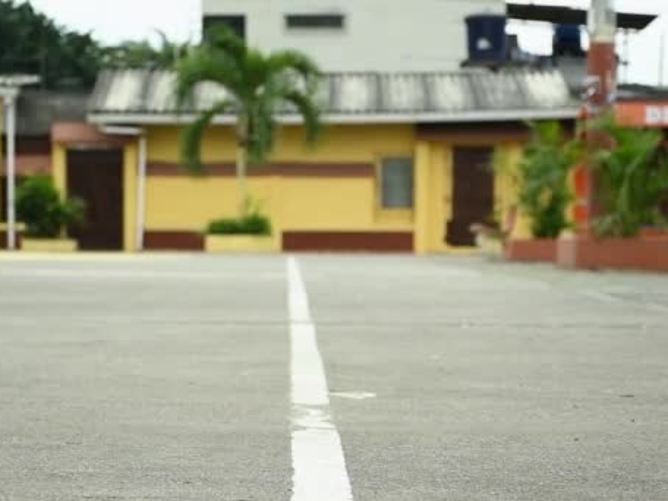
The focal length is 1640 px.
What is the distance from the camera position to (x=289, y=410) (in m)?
6.14

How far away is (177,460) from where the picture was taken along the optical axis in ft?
15.9

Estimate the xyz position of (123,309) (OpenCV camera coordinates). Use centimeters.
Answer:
(-162, 46, 1261)

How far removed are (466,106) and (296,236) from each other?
5.19m

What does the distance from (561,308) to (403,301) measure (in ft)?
5.06

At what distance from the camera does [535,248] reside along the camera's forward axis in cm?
2922

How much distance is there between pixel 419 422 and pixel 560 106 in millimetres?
32085

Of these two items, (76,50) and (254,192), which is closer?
(254,192)

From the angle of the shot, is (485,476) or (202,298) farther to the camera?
(202,298)

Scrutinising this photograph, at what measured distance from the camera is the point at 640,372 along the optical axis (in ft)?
26.0

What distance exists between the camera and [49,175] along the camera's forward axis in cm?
3850

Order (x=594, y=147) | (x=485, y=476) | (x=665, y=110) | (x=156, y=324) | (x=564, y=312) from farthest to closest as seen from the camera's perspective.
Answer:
(x=665, y=110)
(x=594, y=147)
(x=564, y=312)
(x=156, y=324)
(x=485, y=476)

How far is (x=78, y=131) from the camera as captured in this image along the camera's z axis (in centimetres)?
3863

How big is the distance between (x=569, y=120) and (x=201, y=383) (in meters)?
31.9

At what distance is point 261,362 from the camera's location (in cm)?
819

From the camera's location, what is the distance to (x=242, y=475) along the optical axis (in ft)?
15.0

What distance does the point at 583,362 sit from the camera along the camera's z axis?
845 centimetres

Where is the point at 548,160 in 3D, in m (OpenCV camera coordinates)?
(3.40, -1.43, 26.02)

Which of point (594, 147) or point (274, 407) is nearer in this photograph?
point (274, 407)

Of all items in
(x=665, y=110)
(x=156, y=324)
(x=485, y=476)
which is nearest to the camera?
(x=485, y=476)

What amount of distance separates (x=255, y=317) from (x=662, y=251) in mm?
12163

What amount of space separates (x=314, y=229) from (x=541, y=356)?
3073 cm

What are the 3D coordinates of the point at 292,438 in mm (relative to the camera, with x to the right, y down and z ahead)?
(-136, 612, 5335)
